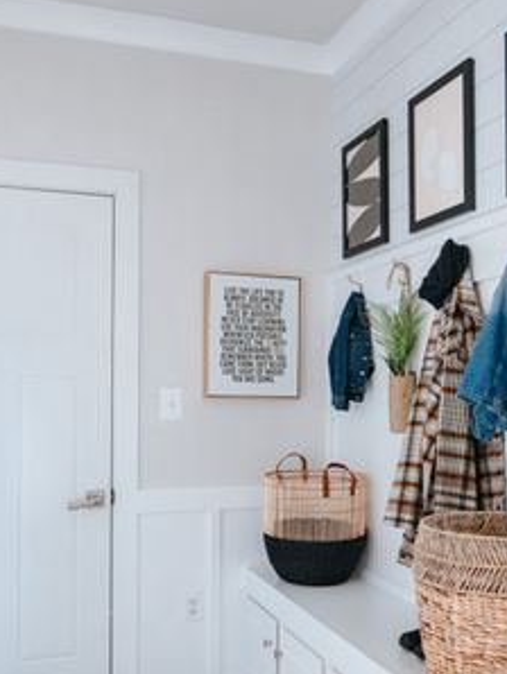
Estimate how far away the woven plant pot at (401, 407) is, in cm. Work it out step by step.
Edges: (401, 373), (401, 434)
Real span ~ 20.2 cm
Span in the image = 434 - 373 = 61 px
Focal length ~ 810 px
Depth = focal length * real span / span in the image = 810 * 20.2 / 61 = 268.2 cm
